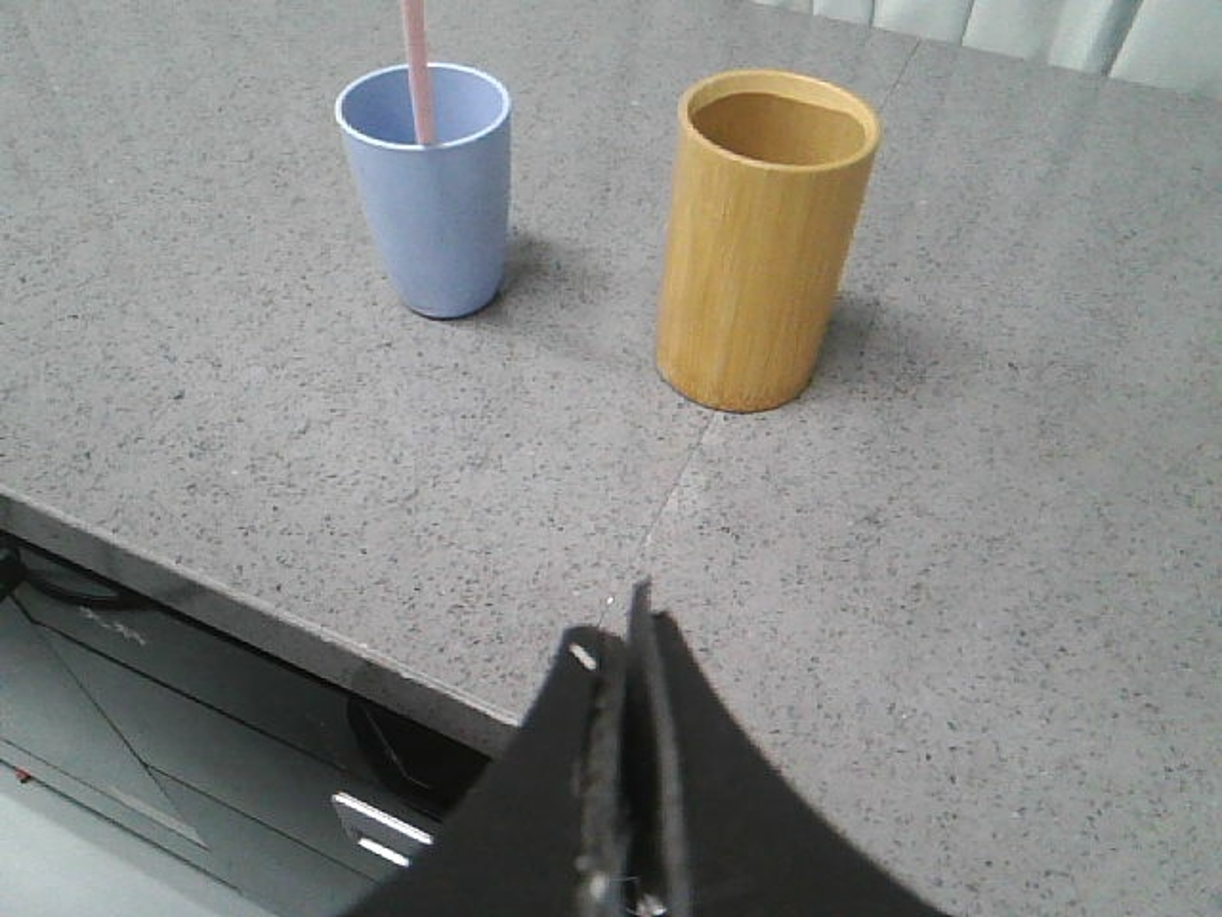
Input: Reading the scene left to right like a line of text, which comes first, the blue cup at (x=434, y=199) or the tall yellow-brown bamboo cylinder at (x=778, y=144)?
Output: the blue cup
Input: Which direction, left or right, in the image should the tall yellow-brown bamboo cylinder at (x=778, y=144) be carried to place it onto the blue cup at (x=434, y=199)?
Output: left
